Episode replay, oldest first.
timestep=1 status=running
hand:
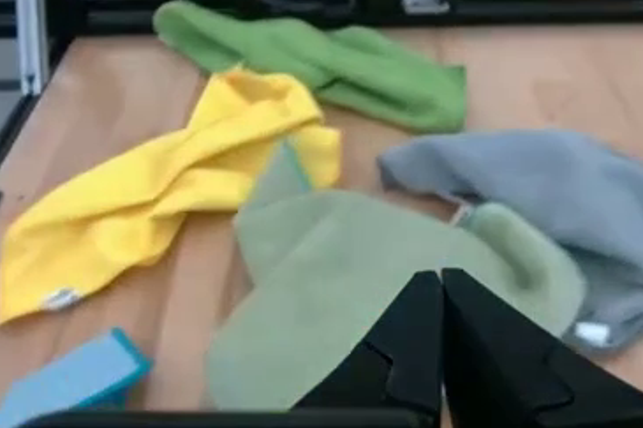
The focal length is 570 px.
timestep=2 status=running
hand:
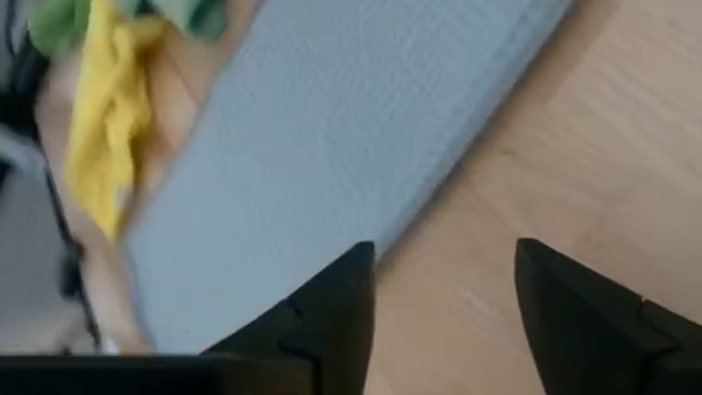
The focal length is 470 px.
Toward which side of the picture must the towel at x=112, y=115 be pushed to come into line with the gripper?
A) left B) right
B)

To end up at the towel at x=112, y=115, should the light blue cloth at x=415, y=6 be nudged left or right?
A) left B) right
A)

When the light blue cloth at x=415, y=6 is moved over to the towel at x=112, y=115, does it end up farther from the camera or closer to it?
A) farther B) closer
A)

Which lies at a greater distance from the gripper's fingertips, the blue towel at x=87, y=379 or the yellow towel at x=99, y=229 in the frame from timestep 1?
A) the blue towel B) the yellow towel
B)

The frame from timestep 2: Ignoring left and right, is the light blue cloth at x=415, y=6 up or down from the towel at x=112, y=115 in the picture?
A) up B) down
A)

